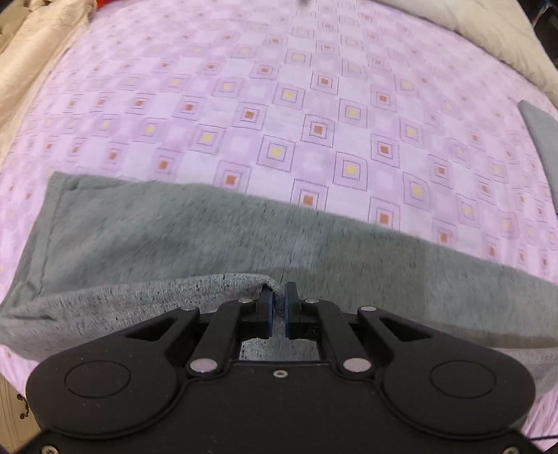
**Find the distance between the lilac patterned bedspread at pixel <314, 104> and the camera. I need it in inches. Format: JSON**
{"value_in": 12}

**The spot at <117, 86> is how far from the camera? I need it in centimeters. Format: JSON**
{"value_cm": 30}

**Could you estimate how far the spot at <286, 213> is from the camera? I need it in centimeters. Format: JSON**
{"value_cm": 25}

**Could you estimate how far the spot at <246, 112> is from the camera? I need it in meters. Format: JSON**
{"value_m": 0.29}

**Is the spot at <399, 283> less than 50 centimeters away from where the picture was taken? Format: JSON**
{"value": true}

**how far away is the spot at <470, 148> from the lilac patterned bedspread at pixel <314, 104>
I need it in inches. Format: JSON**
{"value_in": 9}

